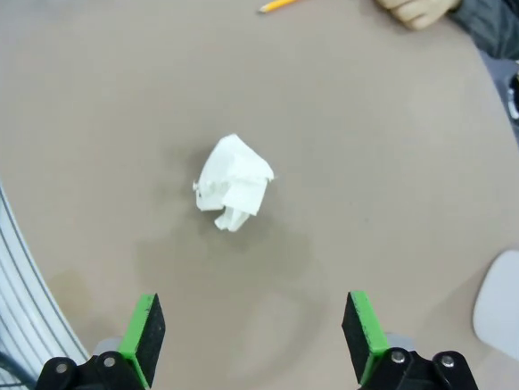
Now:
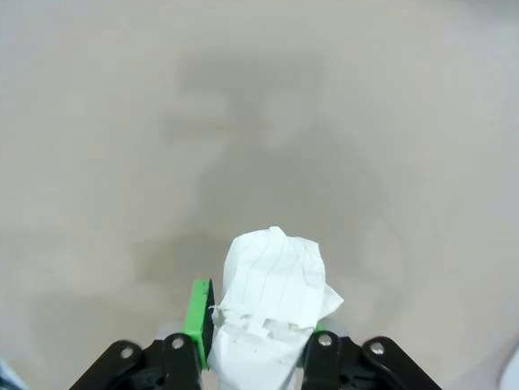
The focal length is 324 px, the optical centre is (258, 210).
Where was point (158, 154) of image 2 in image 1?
[230, 104]
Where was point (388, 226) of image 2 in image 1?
[366, 162]
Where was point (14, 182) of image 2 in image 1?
[116, 112]
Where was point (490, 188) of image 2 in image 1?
[431, 148]
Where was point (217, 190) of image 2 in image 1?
[264, 128]
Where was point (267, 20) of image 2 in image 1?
[297, 39]
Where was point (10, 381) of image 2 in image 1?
[7, 354]
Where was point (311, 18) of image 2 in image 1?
[321, 41]
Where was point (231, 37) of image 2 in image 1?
[277, 45]
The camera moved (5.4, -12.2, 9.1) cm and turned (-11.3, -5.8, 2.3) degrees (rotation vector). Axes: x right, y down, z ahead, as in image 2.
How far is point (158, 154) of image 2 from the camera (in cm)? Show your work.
Match in image 1: (230, 104)
Lens distortion: small
Without the rotation = (230, 104) rotated by (11.3, 5.8, -2.3) degrees = (256, 29)
Disparity in y = 29 - 154 = -125 px
Pixels from centre = 29 - 210 = -181 px
Depth = (focal length * move down - pixels from centre * move ahead) / disparity = (324 * (-12.2) - (-181) * 9.1) / (-125) = (-3952.8 - (-1647.1)) / (-125) = -2305.7 / (-125) = 18.4 cm
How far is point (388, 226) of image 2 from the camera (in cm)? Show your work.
Match in image 1: (366, 162)
Lens distortion: too large to triangulate
Depth by eye ~ 19.3 cm
